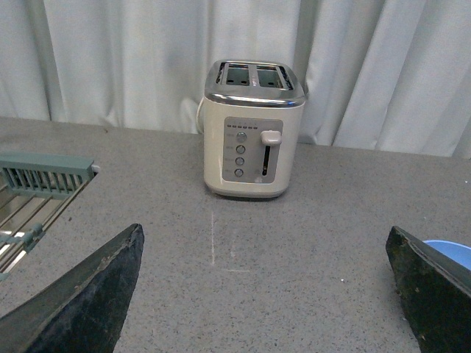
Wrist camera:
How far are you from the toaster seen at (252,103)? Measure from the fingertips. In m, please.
0.333

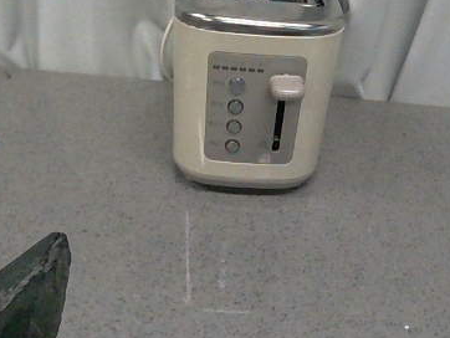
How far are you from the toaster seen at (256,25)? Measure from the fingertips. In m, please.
0.334

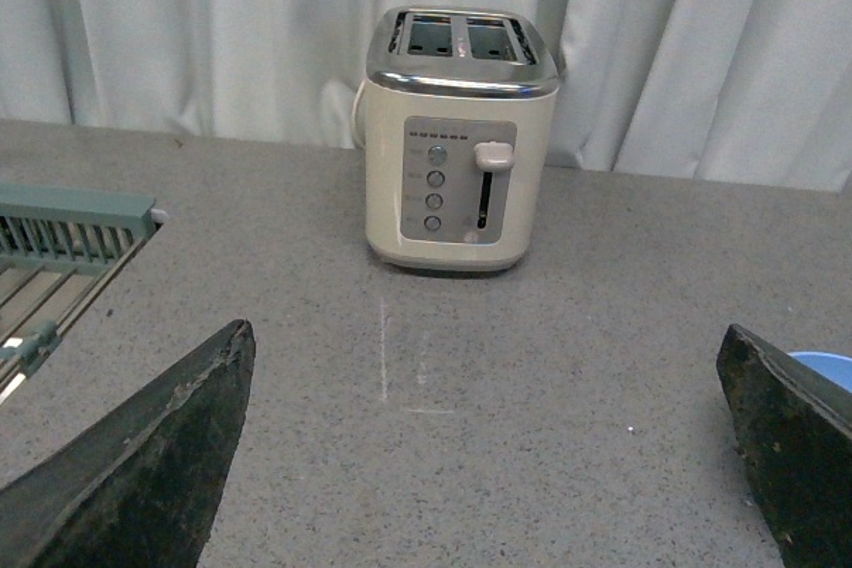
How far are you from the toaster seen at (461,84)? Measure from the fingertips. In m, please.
0.335

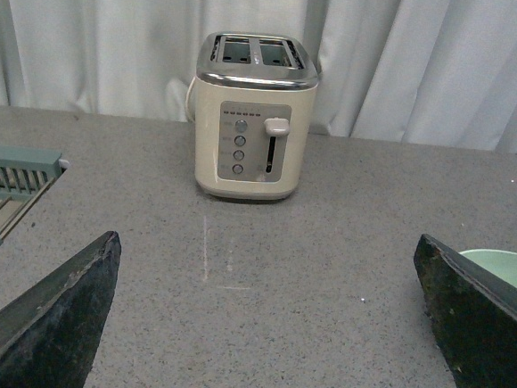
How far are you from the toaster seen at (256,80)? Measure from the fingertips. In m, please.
0.334

